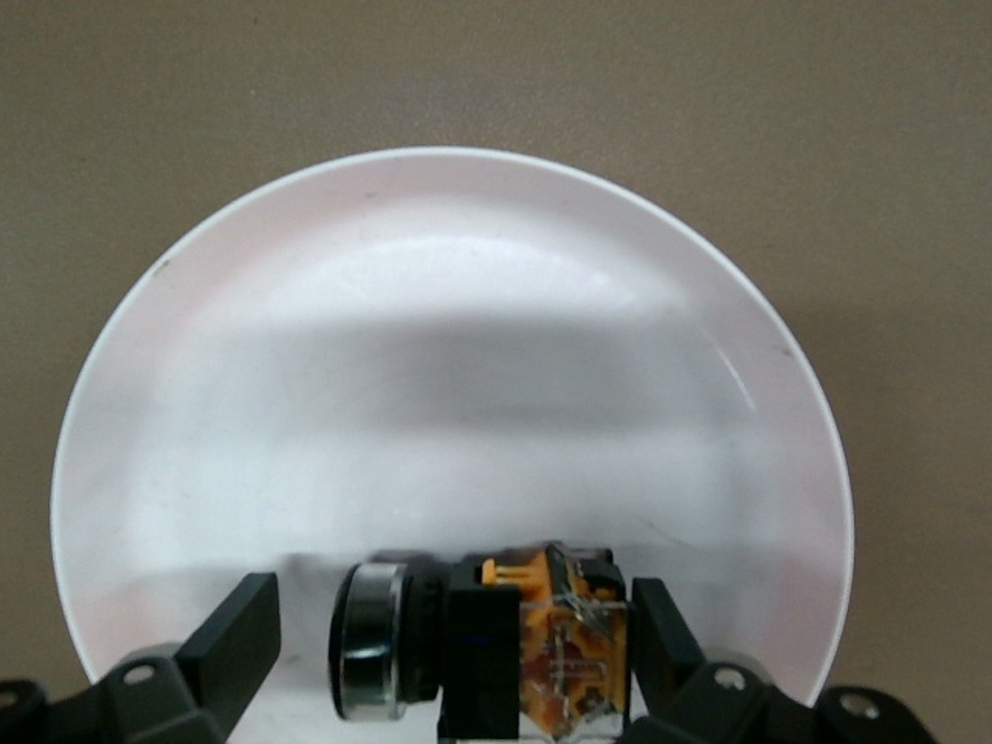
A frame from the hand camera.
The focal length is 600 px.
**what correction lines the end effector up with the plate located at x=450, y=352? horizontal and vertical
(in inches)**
left: 0.1, then up: 2.6

